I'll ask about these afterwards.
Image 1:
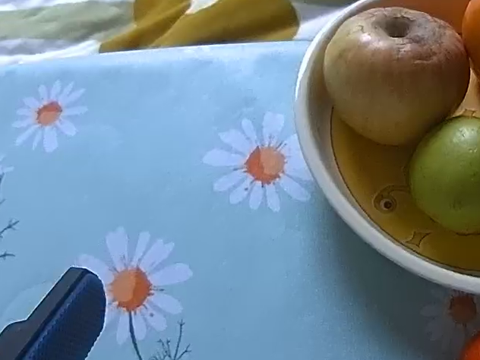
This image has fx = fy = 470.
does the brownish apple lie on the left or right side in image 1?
right
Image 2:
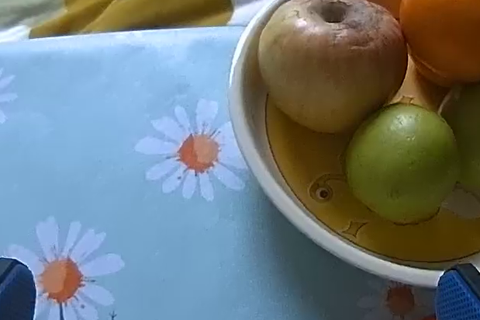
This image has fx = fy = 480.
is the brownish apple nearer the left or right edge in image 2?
right
